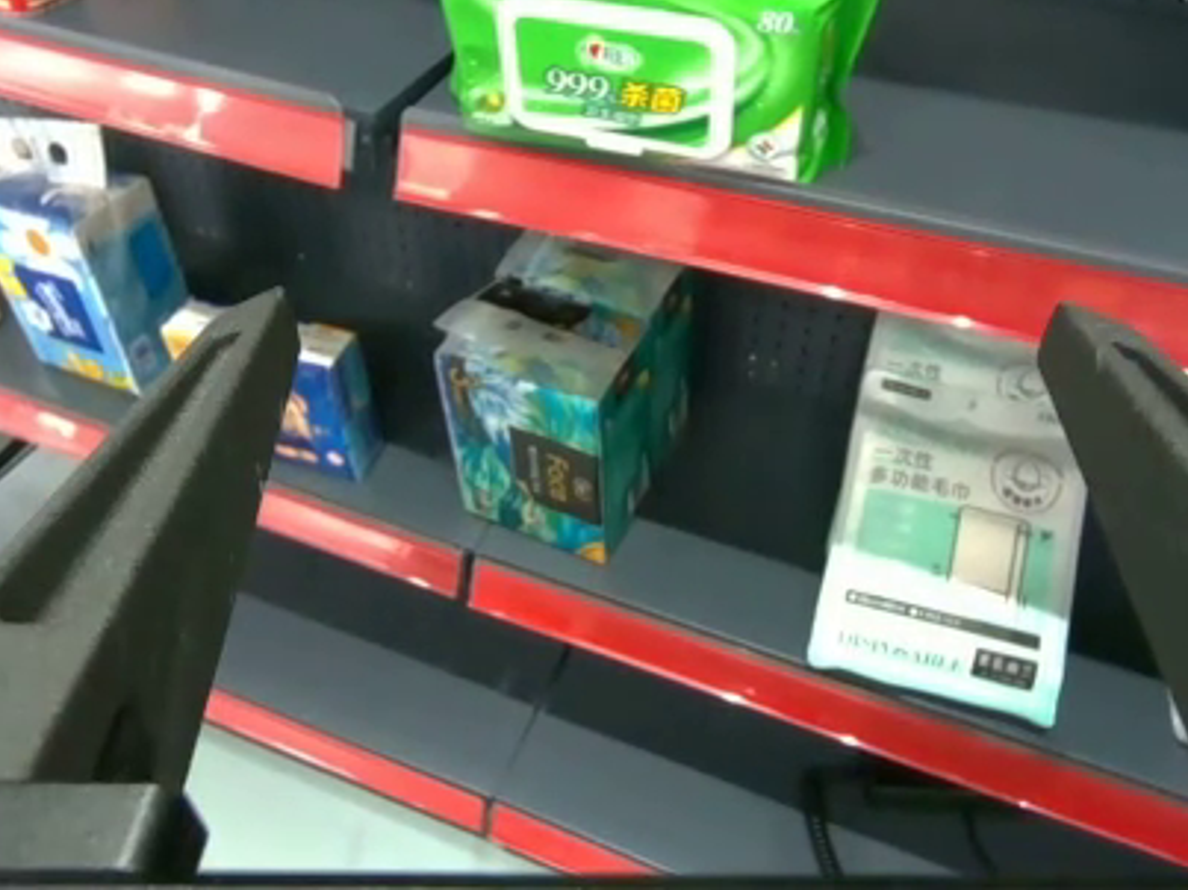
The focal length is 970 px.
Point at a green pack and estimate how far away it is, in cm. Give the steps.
Pixel: (644, 45)
Edges: (445, 27), (856, 60)
Apparent size = √((856 - 445)² + (60 - 27)²) = 412 px
Physical size ≈ 19.8 cm
Depth = focal length · physical size / apparent size = 970 · 19.8 / 412 = 46.6 cm
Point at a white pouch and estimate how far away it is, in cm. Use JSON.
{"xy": [953, 552], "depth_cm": 69.4}
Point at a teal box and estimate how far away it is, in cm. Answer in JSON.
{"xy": [558, 390], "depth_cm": 67.2}
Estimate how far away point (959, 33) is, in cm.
59.1
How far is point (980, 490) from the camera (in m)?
0.705
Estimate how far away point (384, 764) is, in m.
1.049
